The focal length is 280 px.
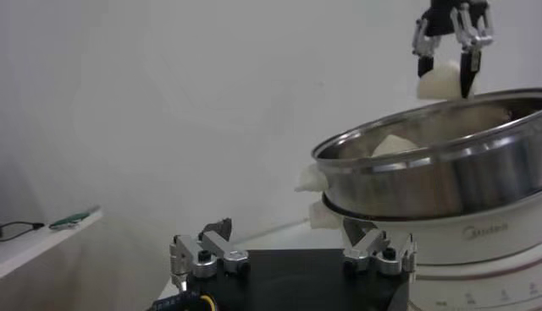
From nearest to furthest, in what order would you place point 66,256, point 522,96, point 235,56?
point 522,96
point 235,56
point 66,256

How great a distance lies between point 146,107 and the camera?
2.265 feet

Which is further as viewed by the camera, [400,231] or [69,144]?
[69,144]

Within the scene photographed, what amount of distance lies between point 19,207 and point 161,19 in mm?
610

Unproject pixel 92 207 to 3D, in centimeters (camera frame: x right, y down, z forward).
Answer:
(-46.8, 12.4, 72.7)

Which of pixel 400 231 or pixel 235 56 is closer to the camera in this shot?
pixel 400 231

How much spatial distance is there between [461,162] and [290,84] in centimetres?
48.4

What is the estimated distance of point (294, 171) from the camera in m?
0.72

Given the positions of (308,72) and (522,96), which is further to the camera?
(308,72)

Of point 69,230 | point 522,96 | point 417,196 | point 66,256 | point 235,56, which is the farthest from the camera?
point 66,256

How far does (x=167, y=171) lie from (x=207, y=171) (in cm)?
10.5

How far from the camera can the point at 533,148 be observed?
0.836 ft

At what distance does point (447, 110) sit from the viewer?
0.47m

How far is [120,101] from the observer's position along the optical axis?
27.02 inches

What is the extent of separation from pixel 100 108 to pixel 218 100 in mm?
293

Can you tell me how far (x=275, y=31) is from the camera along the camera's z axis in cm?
66.2

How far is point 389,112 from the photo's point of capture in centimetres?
69.8

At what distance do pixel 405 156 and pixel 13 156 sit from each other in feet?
2.95

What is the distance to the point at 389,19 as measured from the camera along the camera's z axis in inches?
25.87

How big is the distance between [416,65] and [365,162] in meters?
0.51

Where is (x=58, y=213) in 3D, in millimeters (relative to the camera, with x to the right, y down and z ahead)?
(-560, 140, 728)

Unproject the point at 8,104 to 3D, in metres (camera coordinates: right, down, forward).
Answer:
(-0.646, -0.137, 0.682)

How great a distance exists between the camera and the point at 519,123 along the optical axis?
25.1 cm
